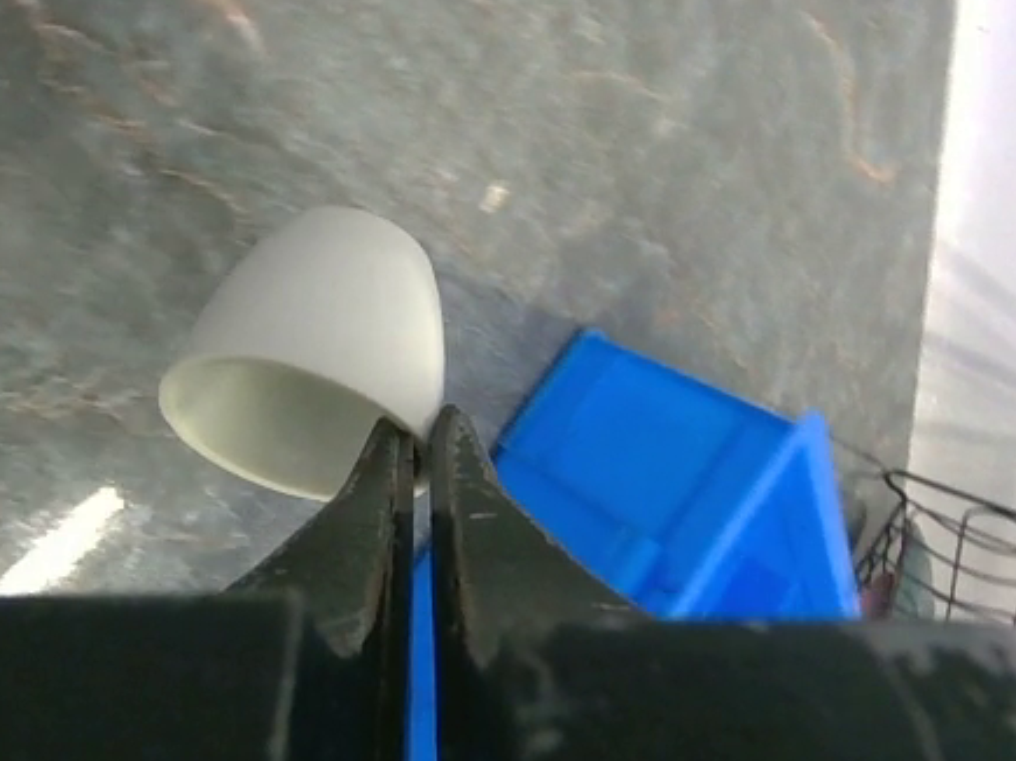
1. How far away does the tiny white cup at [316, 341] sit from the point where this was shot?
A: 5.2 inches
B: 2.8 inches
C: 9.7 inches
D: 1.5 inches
A
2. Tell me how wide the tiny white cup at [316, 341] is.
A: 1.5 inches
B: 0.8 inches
A
